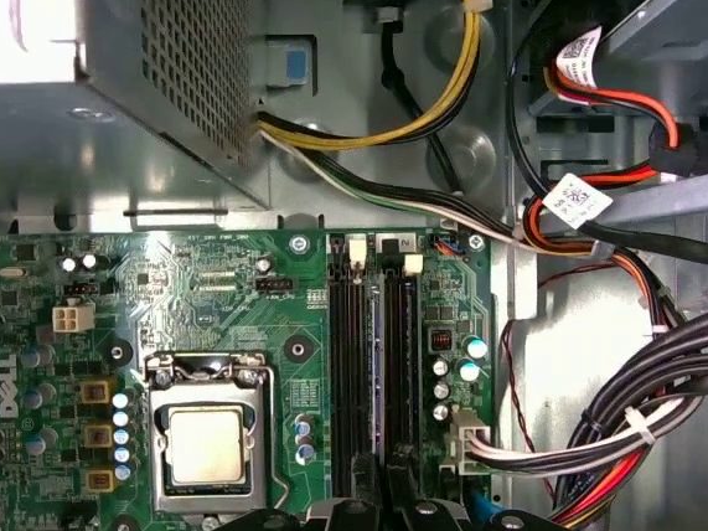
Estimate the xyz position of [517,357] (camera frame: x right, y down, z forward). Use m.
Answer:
(0.073, 0.041, 0.218)

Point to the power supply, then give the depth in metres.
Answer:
(31,29), 0.061 metres

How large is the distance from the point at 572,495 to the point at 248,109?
17.0cm

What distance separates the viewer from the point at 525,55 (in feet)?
0.688

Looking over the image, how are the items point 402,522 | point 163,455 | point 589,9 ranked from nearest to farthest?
point 402,522, point 589,9, point 163,455

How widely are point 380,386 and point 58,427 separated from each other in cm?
13.7

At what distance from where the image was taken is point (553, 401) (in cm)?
22.2

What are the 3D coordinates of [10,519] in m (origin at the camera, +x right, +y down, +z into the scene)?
(-0.145, 0.107, 0.201)

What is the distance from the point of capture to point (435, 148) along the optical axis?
0.212 meters

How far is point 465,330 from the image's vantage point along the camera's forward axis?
203mm

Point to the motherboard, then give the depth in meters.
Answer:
(206, 300), 0.204 meters

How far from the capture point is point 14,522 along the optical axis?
20.1 cm

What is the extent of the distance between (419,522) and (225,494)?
5.08 inches

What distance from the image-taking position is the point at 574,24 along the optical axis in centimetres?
14.6

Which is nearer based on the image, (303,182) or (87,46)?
(87,46)

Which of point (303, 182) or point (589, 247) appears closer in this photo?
point (589, 247)

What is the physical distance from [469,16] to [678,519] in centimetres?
24.0

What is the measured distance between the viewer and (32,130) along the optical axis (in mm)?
83

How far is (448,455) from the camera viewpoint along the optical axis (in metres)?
0.199
